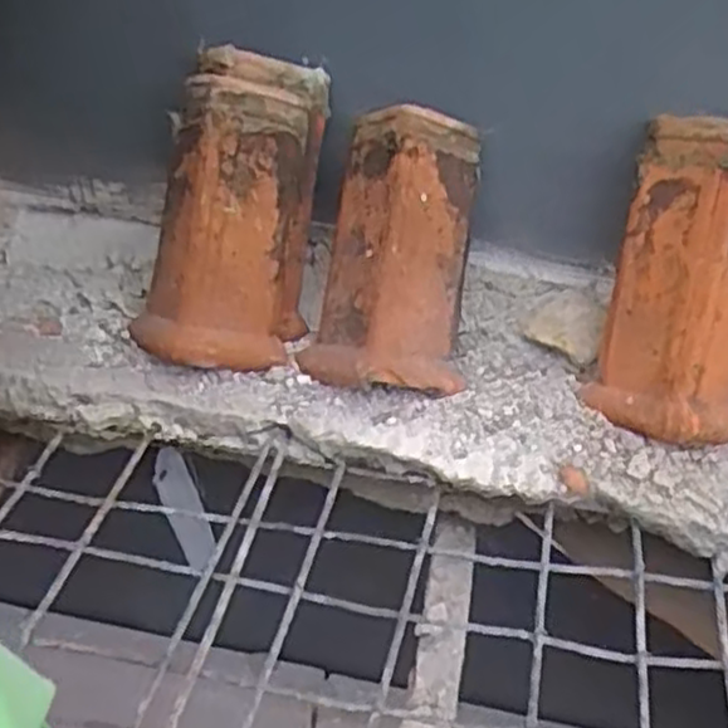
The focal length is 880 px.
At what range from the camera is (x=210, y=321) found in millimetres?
972

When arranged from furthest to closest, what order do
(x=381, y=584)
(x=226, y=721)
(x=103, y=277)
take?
(x=103, y=277)
(x=381, y=584)
(x=226, y=721)

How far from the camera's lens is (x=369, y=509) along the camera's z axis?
103.9 cm

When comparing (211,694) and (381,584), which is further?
(381,584)

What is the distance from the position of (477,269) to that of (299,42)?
341 mm

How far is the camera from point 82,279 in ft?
3.68

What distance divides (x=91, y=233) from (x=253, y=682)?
65.4 cm

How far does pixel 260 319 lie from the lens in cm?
101.0

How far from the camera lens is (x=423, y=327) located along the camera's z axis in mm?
962

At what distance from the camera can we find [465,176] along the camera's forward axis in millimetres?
969

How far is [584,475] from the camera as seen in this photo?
89.3 cm

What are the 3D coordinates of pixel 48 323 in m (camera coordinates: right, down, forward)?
(-0.375, -0.048, 1.067)

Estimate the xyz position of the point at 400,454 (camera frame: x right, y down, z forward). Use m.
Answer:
(0.039, 0.096, 0.933)

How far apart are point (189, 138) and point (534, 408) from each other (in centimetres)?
48.3

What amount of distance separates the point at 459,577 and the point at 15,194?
2.507ft

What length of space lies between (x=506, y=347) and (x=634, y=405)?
181 mm

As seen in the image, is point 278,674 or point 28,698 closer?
point 28,698

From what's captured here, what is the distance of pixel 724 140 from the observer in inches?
33.35

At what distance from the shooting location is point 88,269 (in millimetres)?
1124

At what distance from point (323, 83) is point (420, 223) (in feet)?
0.63

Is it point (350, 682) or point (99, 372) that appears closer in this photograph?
point (350, 682)

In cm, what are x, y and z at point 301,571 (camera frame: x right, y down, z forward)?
(-6.0, 20.1, 85.2)

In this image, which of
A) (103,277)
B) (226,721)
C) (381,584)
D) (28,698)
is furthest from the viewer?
(103,277)
